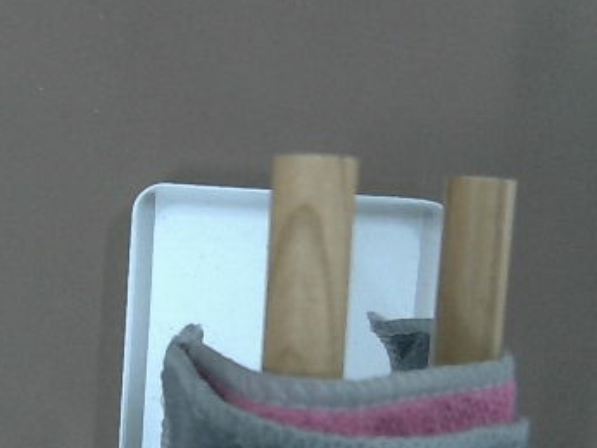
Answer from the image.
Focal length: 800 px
[request] What distance is point 414,438 from the camera at?
[reply] 12.1 cm.
[request] the depth at point 437,168?
[reply] 27.9 cm.
[request] Estimate the real-world distance between point 551,405 and point 240,350.
[reply] 11.1 cm.
